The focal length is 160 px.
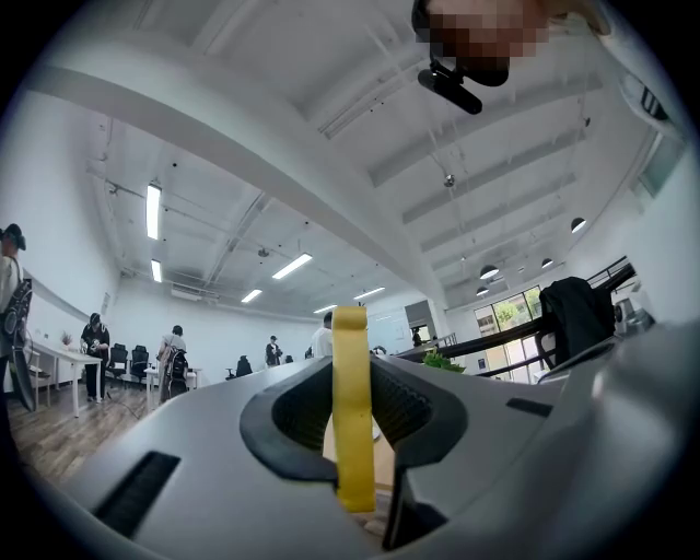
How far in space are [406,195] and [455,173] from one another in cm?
112.8

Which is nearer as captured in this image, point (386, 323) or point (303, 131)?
point (303, 131)

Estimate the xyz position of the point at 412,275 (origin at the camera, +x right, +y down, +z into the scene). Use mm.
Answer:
(1141, -44, 2893)

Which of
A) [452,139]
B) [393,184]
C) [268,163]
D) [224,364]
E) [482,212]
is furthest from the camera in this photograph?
[224,364]

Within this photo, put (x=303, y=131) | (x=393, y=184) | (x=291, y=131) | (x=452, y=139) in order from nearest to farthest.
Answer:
1. (x=291, y=131)
2. (x=303, y=131)
3. (x=452, y=139)
4. (x=393, y=184)

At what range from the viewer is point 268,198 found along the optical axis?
2478 mm

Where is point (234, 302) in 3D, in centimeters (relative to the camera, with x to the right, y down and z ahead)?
(-405.9, 88.1, 510.5)

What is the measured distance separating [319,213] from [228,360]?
6.020m

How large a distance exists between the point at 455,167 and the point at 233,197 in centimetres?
407.7

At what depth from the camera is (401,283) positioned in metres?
6.193

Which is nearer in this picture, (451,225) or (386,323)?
(451,225)

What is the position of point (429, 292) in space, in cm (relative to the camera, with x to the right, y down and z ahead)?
(215.8, 41.3, 424.3)

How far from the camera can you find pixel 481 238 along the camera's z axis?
463.0cm

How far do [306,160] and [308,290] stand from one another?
5750mm

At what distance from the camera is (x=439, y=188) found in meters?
3.053

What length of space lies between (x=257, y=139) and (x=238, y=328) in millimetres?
6158

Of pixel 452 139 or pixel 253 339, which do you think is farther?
pixel 253 339

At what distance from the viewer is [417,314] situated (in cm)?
571.6

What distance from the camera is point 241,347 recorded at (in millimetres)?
5011

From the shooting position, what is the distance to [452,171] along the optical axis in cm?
263.2

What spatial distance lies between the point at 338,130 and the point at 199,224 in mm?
3025

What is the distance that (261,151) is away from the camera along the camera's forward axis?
0.820 metres

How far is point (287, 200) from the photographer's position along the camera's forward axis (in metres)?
1.132
